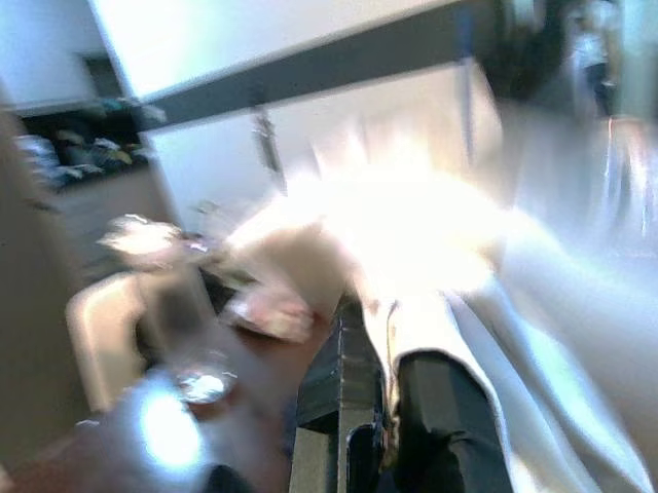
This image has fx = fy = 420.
**camera to the spot at pixel <196, 293> distance pls
a) 0.28 metres b) 0.15 metres c) 0.99 metres d) 0.53 metres**
d) 0.53 metres

**camera to the spot at pixel <130, 413> distance pls
a) 0.56 metres b) 0.86 metres**
a) 0.56 metres

**camera to the spot at pixel <264, 300> distance pls
a) 0.98 metres b) 0.66 metres c) 1.45 metres**
b) 0.66 metres

**camera to the spot at pixel <148, 425> distance pls
a) 0.53 metres b) 0.24 metres**
a) 0.53 metres

**camera to the spot at pixel <114, 323> distance pls
a) 1.57 metres b) 0.27 metres c) 0.48 metres d) 0.87 metres**
d) 0.87 metres

